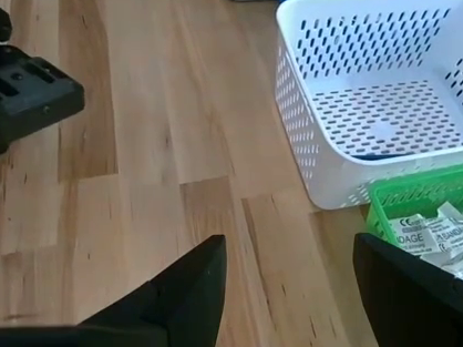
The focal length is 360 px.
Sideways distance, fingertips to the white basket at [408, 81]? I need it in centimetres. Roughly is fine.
Right: 13 cm

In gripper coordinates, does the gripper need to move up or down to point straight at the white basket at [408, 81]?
Up

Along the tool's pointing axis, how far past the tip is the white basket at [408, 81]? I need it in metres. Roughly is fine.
0.27 m

